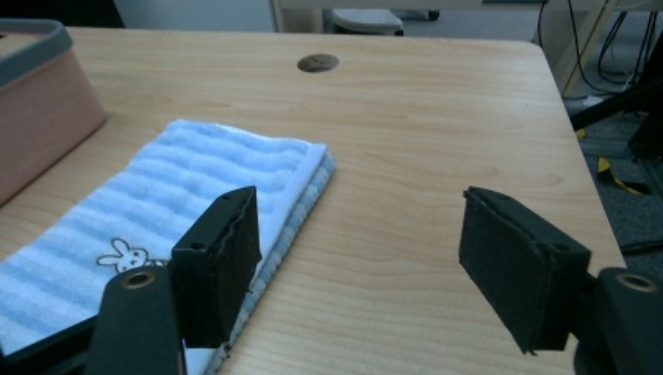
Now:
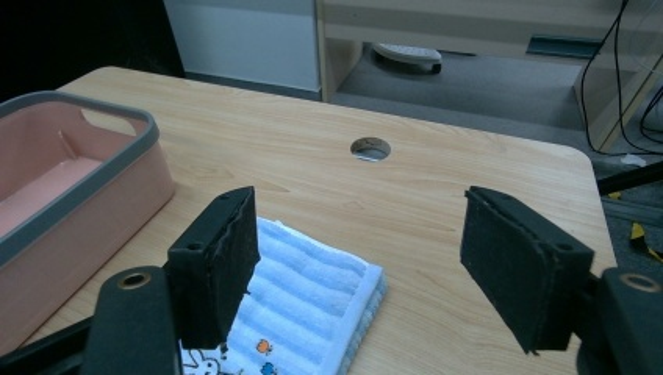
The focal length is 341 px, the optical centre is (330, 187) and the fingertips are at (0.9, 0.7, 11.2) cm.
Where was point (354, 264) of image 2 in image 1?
[295, 144]
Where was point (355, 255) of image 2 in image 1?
[298, 138]
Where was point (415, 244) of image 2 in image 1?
[365, 132]
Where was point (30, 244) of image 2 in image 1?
out of view
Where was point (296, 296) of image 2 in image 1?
[234, 184]
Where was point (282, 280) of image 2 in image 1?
[219, 171]
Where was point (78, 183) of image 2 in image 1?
out of view
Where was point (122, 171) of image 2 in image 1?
[25, 75]
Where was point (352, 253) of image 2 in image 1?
[294, 138]
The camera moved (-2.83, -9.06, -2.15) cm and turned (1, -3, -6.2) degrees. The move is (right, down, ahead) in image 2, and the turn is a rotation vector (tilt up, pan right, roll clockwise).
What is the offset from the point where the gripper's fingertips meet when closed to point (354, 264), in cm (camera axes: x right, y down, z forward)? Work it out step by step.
Match in image 1: (295, 144)
Lens distortion: small
Without the rotation = (295, 144) rotated by (-1, 3, 6.2) degrees = (317, 148)
Shift in y = 148 - 264 = -116 px
Pixels from centre = 148 - 187 = -39 px
Depth = (focal length × move down - pixels from centre × move ahead) / shift = (341 × (-9.06) - (-39) × (-2.15)) / (-116) = (-3089.46 - 83.85) / (-116) = -3173.31 / (-116) = 27.4 cm
Right of the camera = (x - centre x) × depth / focal length = (354 - 330) × 27.4 / 341 = 1.9 cm
Down from the camera = (y - centre y) × depth / focal length = (264 - 187) × 27.4 / 341 = 6.2 cm
Offset = (right, down, depth) - fingertips = (1.9, 6.2, 27.4) - (0.9, 0.7, 11.2) = (1.0, 5.5, 16.2) cm
Between the fingers? no
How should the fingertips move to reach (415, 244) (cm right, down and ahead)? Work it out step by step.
Match in image 1: (365, 132)
Lens distortion: small
Without the rotation = (365, 132) rotated by (-1, 3, 6.2) degrees = (388, 143)
Shift in y = 143 - 244 = -101 px
Pixels from centre = 143 - 187 = -44 px
Depth = (focal length × move down - pixels from centre × move ahead) / shift = (341 × (-9.06) - (-44) × (-2.15)) / (-101) = (-3089.46 - 94.6) / (-101) = -3184.06 / (-101) = 31.5 cm
Right of the camera = (x - centre x) × depth / focal length = (415 - 330) × 31.5 / 341 = 7.9 cm
Down from the camera = (y - centre y) × depth / focal length = (244 - 187) × 31.5 / 341 = 5.3 cm
Offset = (right, down, depth) - fingertips = (7.9, 5.3, 31.5) - (0.9, 0.7, 11.2) = (7.0, 4.6, 20.3) cm
Between the fingers? no
